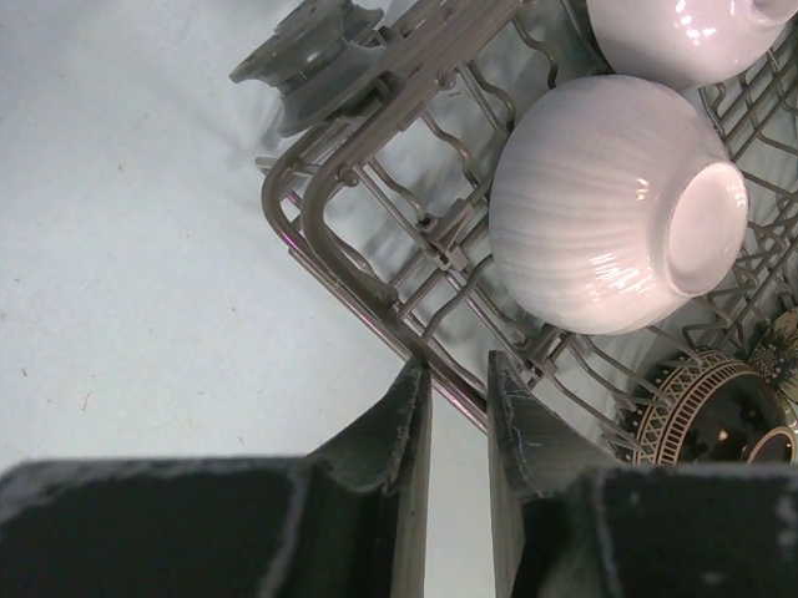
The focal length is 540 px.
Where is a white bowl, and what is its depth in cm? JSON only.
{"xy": [619, 208], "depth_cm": 19.7}
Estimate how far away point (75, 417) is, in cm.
18.1
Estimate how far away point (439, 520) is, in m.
0.282
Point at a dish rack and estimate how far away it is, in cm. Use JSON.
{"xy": [379, 180], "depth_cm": 21.1}
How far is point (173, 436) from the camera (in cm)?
20.0
